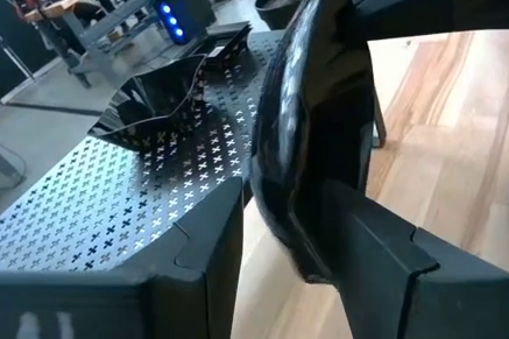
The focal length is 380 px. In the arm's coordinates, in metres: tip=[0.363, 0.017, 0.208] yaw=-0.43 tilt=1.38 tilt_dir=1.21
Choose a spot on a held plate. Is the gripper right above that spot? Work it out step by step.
Held plate: pixel (304, 72)
Going straight down, the gripper lands at: (289, 198)
Gap right in the picture ≈ 0.014 m
Gap up in the picture ≈ 0.013 m
Picture right, in the arm's axes = (cos(yaw), sin(yaw)) = (cos(-0.43), sin(-0.43)) = (0.909, -0.417)
Picture up, in the arm's axes = (-sin(yaw), cos(yaw)) = (0.417, 0.909)
Move = gap right · picture right + gap up · picture up = 0.014 · (0.909, -0.417) + 0.013 · (0.417, 0.909) = (0.018, 0.006) m
Target = tip + move = (0.363, 0.017) + (0.018, 0.006) = (0.381, 0.023) m
Distance to move = √(0.018² + 0.006²) = 0.019 m
Lined up (within 0.02 m)? 0.019 < 0.02, so yes
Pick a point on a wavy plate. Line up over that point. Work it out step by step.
Wavy plate: pixel (153, 107)
Going straight down, the gripper lands at: (289, 198)
Gap right in the picture ≈ -0.124 m
Gap up in the picture ≈ 0.217 m
Picture right, in the arm's axes = (cos(yaw), sin(yaw)) = (cos(-0.43), sin(-0.43)) = (0.909, -0.417)
Picture up, in the arm's axes = (-sin(yaw), cos(yaw)) = (0.417, 0.909)
Move = gap right · picture right + gap up · picture up = -0.124 · (0.909, -0.417) + 0.217 · (0.417, 0.909) = (-0.022, 0.249) m
Target = tip + move = (0.363, 0.017) + (-0.022, 0.249) = (0.341, 0.266) m
Distance to move = √((-0.022)² + 0.249²) = 0.250 m
Lined up already (within 0.02 m)? 0.250 ≥ 0.02, so no
